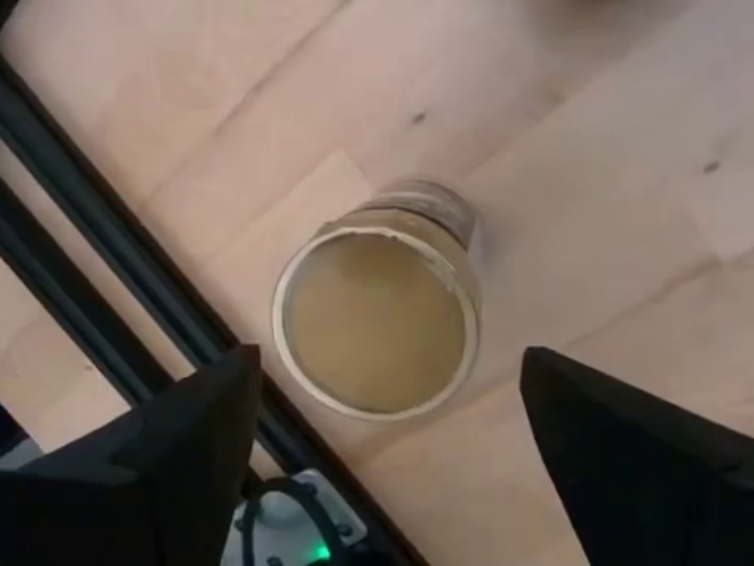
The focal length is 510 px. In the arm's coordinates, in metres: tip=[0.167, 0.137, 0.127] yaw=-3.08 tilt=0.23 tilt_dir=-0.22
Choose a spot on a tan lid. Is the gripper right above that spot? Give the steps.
Tan lid: pixel (377, 315)
Spot straight below the gripper: (409, 323)
Offset right in the image ≈ -0.009 m
Offset up in the image ≈ 0.002 m
Image right, in the arm's axes = (cos(yaw), sin(yaw)) = (cos(-3.08), sin(-3.08)) = (-0.998, -0.062)
Image up, in the arm's axes = (-sin(yaw), cos(yaw)) = (0.062, -0.998)
Move = offset right · image right + offset up · image up = -0.009 · (-0.998, -0.062) + 0.002 · (0.062, -0.998) = (0.009, -0.001) m
New position = tip + move = (0.167, 0.137) + (0.009, -0.001) = (0.176, 0.136) m
Length of the move = √(0.009² + (-0.001)²) = 0.009 m
Lined up (within 0.02 m)? 0.009 < 0.02, so yes
